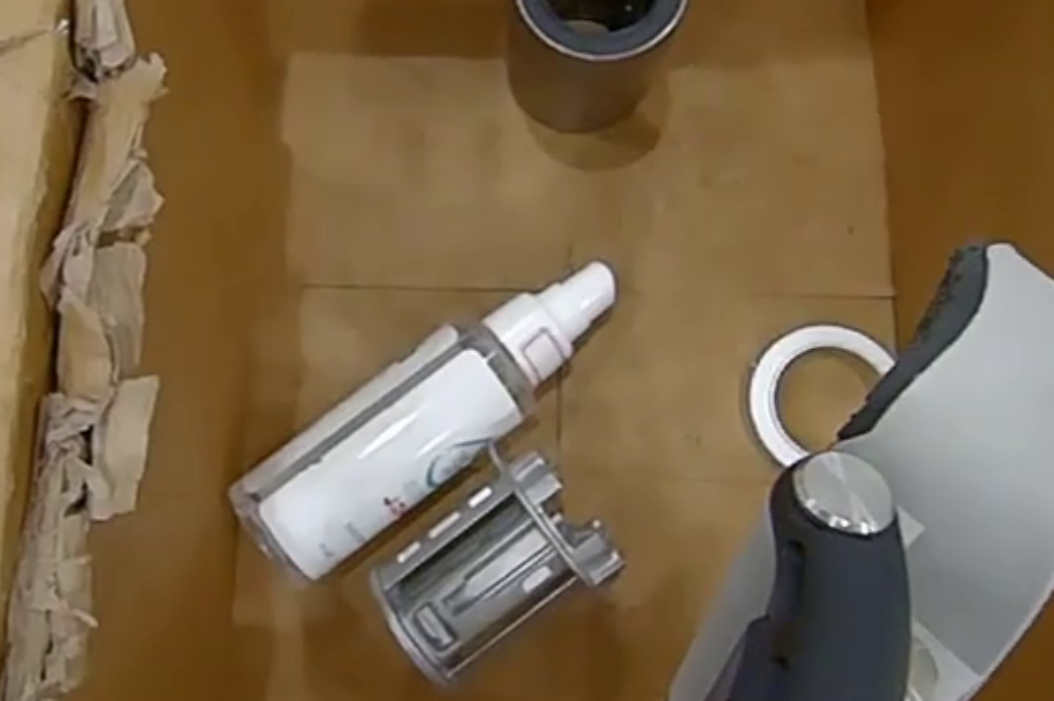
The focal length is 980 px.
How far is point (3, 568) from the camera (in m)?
0.182
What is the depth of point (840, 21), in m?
0.332
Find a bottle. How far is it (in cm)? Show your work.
Position in the image: (422, 420)
Edges: (257, 544), (614, 279)
Span in the image = √((614 - 257)² + (544 - 279)²) = 445 px
True span ≈ 13.6 cm
Depth = focal length · true span / span in the image = 980 · 13.6 / 445 = 30.0 cm
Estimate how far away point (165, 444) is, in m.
0.247
